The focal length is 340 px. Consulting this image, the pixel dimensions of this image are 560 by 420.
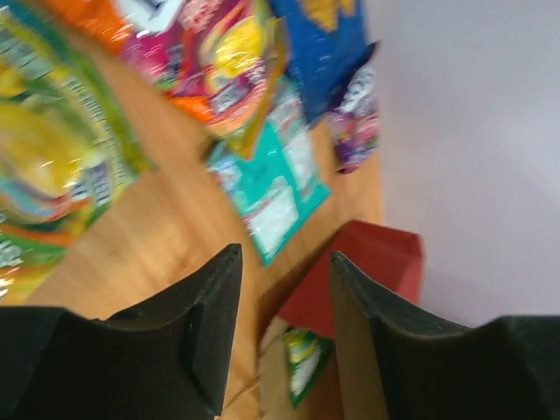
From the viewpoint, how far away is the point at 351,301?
9.3cm

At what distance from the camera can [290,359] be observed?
496mm

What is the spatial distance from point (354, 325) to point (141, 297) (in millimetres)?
235

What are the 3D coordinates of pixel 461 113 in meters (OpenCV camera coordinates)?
(0.259, -0.147, 0.497)

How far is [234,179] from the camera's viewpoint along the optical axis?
0.307 m

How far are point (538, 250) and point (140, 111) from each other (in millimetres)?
651

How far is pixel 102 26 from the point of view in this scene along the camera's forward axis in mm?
193

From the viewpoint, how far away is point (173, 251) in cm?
29.3

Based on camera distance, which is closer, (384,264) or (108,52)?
(108,52)

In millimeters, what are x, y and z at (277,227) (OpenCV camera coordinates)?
(-8, 15, 378)

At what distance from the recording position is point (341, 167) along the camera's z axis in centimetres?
50.7

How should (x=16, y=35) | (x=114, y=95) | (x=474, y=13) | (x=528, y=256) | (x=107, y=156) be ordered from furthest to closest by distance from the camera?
1. (x=528, y=256)
2. (x=474, y=13)
3. (x=114, y=95)
4. (x=107, y=156)
5. (x=16, y=35)

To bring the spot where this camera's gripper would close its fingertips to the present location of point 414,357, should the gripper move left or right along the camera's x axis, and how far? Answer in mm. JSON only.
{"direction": "right", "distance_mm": 19}

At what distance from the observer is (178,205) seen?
28.7 centimetres

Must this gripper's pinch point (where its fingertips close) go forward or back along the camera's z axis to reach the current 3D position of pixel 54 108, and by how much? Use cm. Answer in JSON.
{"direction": "forward", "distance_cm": 1.9}

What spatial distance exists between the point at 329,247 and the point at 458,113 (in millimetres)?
276

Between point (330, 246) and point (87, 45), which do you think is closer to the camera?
point (87, 45)

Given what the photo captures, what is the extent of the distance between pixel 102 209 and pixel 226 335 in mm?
140

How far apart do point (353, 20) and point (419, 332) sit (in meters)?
0.413

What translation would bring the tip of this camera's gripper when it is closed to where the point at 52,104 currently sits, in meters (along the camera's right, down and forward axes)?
(-0.115, -0.072, 0.018)

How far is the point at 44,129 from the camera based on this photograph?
0.546ft

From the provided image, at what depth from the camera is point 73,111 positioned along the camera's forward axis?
0.176 meters

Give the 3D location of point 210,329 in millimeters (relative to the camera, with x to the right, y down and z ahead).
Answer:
(-20, 31, 90)

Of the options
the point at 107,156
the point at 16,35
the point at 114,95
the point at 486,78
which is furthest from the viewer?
the point at 486,78

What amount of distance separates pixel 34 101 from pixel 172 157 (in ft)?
0.375

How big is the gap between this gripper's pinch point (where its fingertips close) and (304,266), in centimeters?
35.5

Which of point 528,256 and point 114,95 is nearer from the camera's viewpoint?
point 114,95
